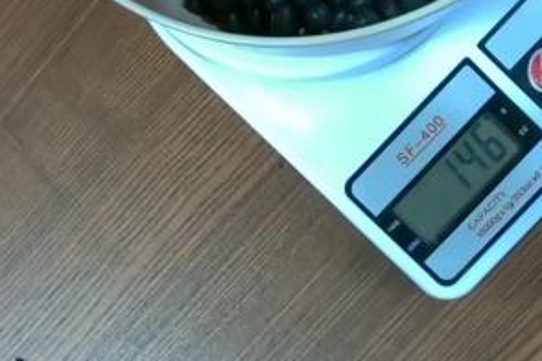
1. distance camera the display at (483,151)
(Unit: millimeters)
223 millimeters.
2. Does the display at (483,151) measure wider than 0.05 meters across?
No.
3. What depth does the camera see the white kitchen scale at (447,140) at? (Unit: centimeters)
22.2 centimeters.
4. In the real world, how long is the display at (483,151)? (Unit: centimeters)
5.1 centimeters.
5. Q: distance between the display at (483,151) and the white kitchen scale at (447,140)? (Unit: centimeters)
1.4 centimeters.
